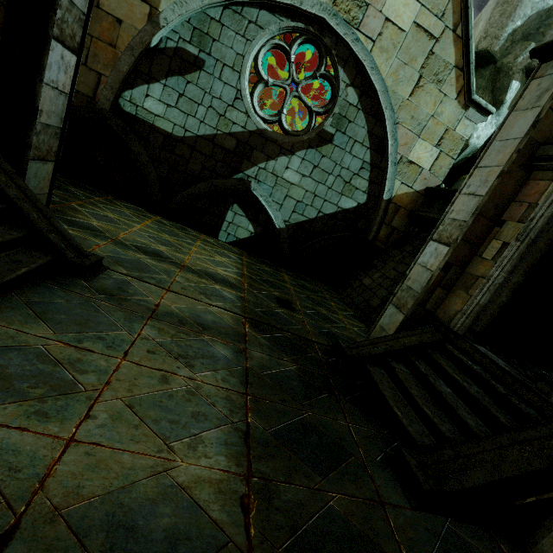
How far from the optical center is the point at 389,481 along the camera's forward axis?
301 centimetres

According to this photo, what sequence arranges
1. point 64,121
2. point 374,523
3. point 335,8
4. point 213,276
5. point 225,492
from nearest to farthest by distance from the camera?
point 225,492 < point 374,523 < point 64,121 < point 213,276 < point 335,8

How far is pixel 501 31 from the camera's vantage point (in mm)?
11922

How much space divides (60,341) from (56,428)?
1.00 meters

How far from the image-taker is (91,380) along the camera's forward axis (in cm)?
253

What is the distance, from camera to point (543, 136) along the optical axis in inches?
192

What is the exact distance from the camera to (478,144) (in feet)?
44.2

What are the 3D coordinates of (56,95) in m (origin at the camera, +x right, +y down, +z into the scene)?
(-3.29, -2.71, 4.14)

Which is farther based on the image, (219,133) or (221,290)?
(219,133)

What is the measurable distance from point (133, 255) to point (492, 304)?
664cm

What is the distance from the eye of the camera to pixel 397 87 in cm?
823

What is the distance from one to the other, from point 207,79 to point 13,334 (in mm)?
7892

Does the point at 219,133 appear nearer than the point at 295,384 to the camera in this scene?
No

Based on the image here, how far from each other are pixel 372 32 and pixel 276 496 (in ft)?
34.5

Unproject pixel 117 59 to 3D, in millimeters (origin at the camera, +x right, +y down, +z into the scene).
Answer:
(-4157, -5698, 7250)

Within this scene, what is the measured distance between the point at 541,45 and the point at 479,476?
23.3ft

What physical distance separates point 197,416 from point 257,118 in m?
8.14

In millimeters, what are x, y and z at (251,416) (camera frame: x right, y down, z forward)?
(-266, 1510, 2992)

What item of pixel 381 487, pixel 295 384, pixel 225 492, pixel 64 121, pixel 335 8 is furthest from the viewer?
pixel 335 8

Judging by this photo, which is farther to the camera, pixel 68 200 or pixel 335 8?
pixel 335 8

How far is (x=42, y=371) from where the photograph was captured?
2.40m

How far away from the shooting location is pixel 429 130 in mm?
8742

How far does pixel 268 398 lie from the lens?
3346 millimetres
